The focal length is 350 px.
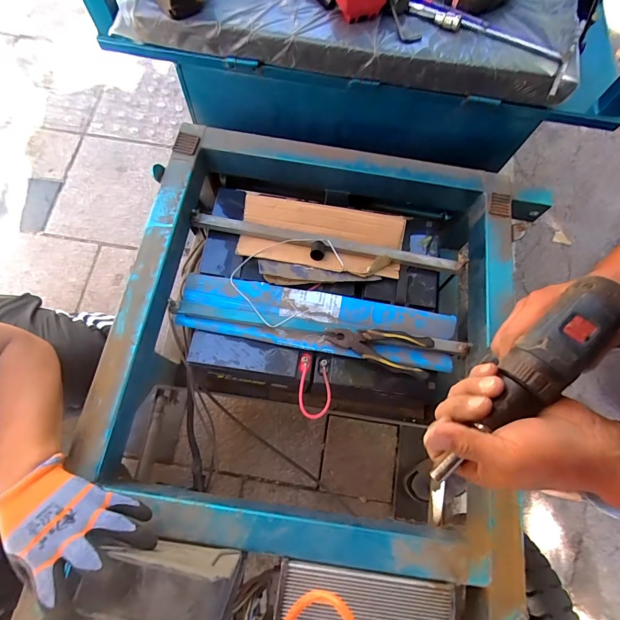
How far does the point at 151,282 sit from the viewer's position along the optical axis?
0.573m

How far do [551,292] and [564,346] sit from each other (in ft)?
0.286

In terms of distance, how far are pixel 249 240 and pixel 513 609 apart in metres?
0.692

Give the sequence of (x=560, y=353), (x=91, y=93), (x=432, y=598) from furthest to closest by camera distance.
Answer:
1. (x=91, y=93)
2. (x=432, y=598)
3. (x=560, y=353)

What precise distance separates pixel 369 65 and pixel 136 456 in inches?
41.98

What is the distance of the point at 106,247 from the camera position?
116.9 cm

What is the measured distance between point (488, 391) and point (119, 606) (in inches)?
16.21

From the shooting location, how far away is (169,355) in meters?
0.755

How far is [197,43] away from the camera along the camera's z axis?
1.854 ft

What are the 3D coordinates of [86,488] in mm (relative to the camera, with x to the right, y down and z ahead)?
(-266, 213, 420)

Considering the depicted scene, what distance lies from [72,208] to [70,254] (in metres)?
0.165

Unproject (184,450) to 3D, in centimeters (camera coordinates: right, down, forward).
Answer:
(-35.6, 39.8, 100.0)

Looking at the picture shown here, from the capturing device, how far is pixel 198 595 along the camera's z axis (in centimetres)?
36.3

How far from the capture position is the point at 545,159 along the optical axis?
1295 mm

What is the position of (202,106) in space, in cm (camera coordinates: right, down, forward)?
(-20.9, -39.5, 68.4)

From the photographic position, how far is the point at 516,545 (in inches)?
19.44

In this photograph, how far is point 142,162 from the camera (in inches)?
48.86

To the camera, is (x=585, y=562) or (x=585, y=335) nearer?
(x=585, y=335)

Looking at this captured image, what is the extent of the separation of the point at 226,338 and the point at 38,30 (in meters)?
1.720

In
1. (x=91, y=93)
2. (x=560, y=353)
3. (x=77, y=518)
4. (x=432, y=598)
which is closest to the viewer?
(x=560, y=353)

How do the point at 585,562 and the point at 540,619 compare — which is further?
the point at 585,562

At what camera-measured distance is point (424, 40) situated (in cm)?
54.5

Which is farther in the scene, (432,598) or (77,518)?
(432,598)
